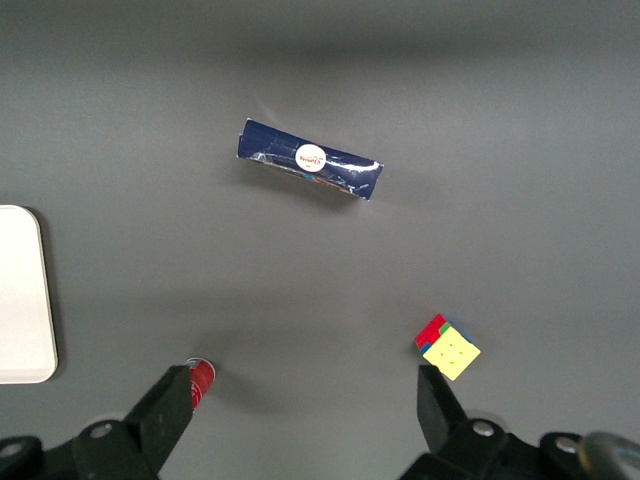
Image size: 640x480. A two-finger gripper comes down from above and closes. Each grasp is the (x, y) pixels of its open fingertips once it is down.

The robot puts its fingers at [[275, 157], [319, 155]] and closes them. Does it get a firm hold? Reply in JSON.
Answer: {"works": false, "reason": "too_narrow"}

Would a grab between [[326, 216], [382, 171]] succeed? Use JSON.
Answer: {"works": false, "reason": "off_balance"}

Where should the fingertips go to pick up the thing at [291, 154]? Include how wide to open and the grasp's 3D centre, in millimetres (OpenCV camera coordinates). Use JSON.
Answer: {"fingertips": [[303, 183], [318, 136]], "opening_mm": 55, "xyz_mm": [-16, -92, 440]}

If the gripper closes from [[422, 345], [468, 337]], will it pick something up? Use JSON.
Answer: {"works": false, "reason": "too_narrow"}

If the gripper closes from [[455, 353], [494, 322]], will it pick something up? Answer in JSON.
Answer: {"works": false, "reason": "finger_hits_object"}

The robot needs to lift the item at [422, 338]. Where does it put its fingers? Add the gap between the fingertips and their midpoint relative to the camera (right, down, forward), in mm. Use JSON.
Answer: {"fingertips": [[431, 361], [462, 325]], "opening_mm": 69, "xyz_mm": [174, 147, 547]}

